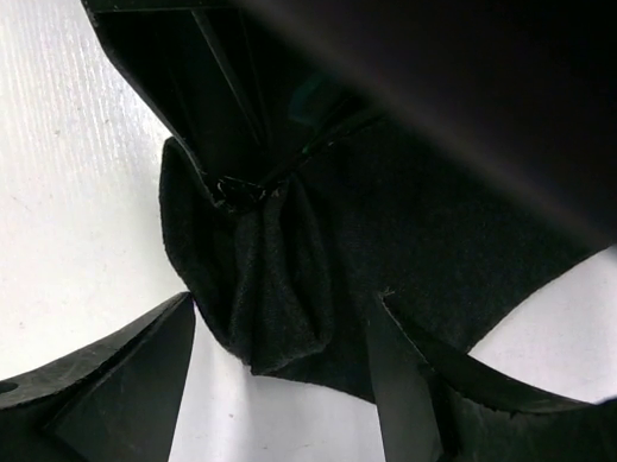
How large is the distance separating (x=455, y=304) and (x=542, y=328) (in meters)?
0.036

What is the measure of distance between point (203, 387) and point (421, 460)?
12.4cm

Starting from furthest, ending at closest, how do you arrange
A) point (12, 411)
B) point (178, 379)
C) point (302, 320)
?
1. point (302, 320)
2. point (178, 379)
3. point (12, 411)

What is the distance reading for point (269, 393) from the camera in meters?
0.186

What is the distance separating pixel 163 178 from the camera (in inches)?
6.15

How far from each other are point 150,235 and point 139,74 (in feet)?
0.318

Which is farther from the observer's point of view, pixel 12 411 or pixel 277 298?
pixel 277 298

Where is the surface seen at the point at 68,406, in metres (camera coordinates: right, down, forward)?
(-0.036, 0.026, 0.067)

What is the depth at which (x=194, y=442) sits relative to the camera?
18.8 centimetres

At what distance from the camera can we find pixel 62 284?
18.8cm

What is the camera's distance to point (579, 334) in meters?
0.179

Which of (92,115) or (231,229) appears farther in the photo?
(92,115)

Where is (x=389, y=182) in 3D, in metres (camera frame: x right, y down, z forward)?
(0.030, -0.018, 0.174)

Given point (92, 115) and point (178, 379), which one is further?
point (92, 115)

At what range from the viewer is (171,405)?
121 millimetres

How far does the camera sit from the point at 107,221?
0.613ft

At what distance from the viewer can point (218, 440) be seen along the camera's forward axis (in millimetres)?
187

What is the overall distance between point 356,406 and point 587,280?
10.1 cm

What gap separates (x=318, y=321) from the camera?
0.525ft

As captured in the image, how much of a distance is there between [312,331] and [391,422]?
5.4 cm

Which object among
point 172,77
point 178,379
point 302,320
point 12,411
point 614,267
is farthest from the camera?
point 614,267

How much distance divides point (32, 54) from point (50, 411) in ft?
0.571

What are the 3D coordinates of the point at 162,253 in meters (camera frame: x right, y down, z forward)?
(-0.059, 0.009, 0.186)
